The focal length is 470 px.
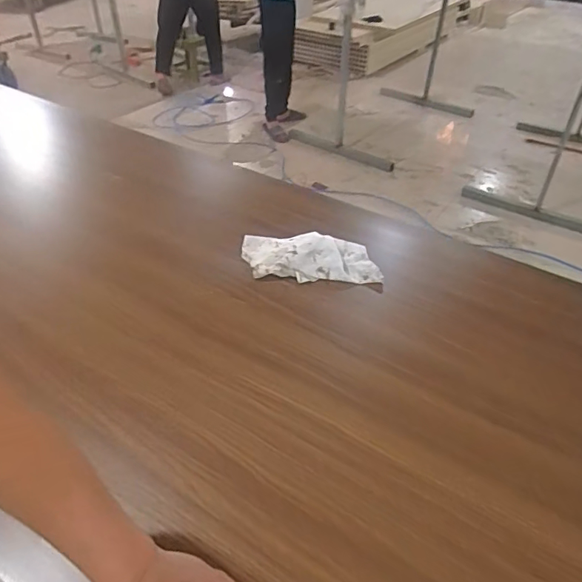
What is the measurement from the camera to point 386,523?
0.51m

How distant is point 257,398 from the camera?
62.6 centimetres

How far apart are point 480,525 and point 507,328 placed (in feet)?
1.05

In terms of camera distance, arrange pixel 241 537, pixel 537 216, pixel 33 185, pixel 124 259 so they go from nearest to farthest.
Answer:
pixel 241 537, pixel 124 259, pixel 33 185, pixel 537 216

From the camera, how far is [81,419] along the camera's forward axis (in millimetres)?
605

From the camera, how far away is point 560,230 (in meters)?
2.38

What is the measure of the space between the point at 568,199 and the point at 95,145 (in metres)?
2.38

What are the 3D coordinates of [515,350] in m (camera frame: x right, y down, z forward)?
(0.329, 0.087, 0.693)

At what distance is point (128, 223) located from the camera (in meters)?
0.94

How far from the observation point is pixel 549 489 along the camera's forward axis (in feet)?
1.75

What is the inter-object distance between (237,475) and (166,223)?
558 mm

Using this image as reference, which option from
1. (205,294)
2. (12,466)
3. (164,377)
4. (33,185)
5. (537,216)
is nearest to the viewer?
(12,466)

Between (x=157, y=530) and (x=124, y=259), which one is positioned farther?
(x=124, y=259)

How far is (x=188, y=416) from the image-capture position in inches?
23.60

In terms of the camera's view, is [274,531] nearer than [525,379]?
Yes

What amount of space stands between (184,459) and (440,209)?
228.5cm

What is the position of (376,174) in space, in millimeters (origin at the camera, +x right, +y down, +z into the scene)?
(499, -680, 2760)

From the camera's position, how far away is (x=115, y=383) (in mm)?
645

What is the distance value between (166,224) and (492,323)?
62.2cm

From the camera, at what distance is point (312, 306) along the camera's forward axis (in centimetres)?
75.8

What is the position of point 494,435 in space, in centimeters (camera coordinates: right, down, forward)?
(25.4, 18.0, 58.9)

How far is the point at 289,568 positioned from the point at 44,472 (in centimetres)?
26.2
